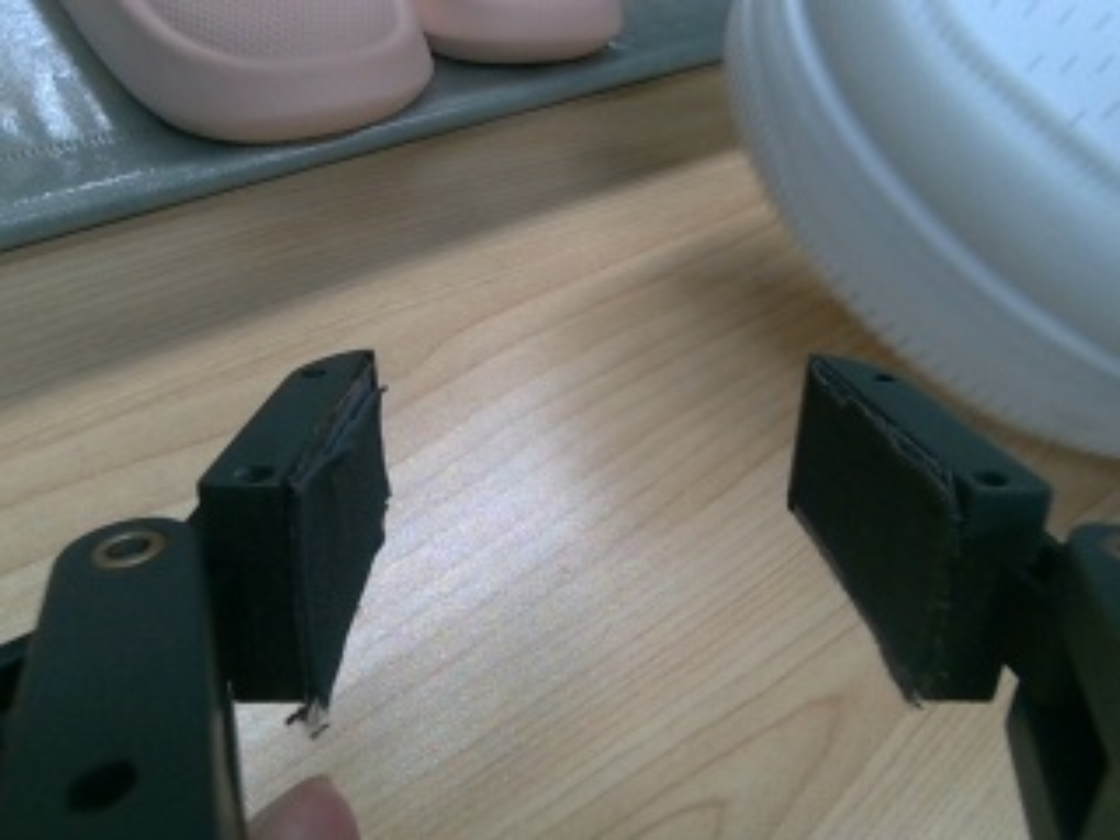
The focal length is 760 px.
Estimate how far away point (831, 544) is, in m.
0.11
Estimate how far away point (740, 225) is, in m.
0.26
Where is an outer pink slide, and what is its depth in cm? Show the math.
Position in the image: (257, 71)
Endpoints: (113, 71), (432, 71)
Size in pixels = 432 − 113 = 319 px
True size ≈ 8.6 cm
Distance from the camera = focal length × true size / size in pixels = 760 × 8.6 / 319 = 20.5 cm
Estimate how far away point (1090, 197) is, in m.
0.17
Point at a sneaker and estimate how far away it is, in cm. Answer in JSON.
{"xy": [1020, 148], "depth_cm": 16.6}
